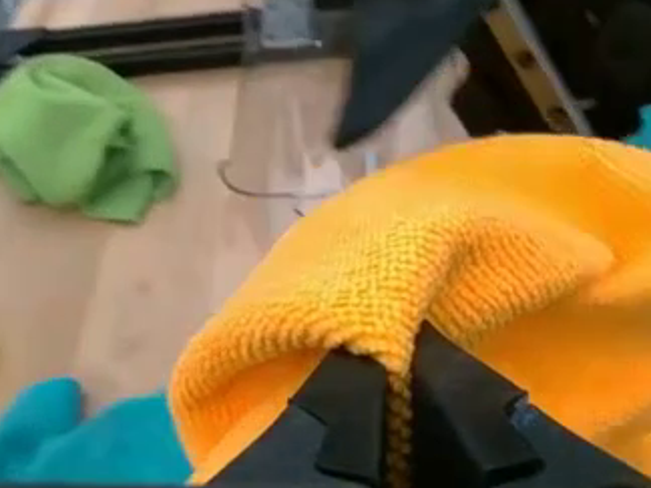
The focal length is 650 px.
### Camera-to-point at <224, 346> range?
0.106 metres

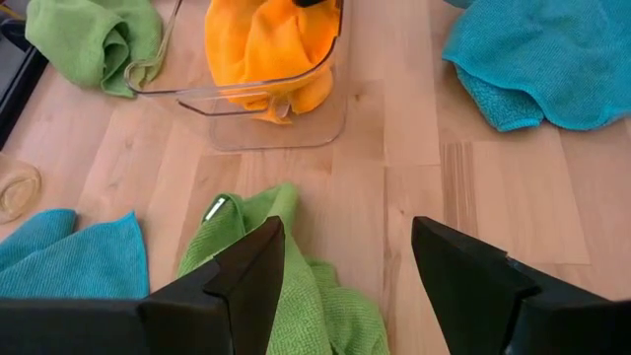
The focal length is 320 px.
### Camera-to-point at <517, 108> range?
0.261 metres

